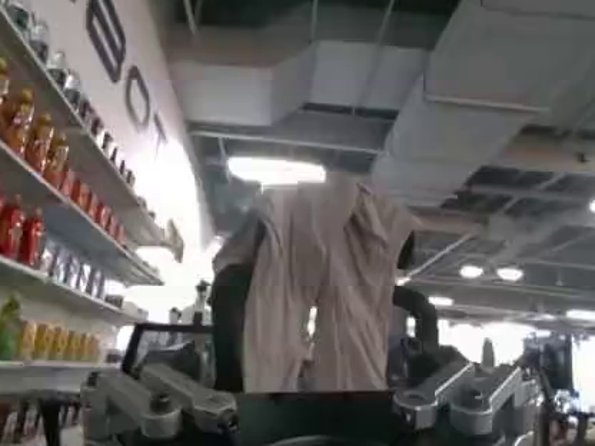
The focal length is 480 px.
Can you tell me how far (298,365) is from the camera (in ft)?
2.654

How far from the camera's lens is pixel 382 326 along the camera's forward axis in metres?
0.867

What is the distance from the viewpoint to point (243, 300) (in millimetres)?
814

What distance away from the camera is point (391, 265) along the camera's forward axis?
2.953 feet

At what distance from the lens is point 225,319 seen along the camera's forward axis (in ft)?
2.658

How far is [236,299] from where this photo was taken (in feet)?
2.681

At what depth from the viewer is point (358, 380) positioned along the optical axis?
2.702ft

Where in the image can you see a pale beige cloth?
[318,288]
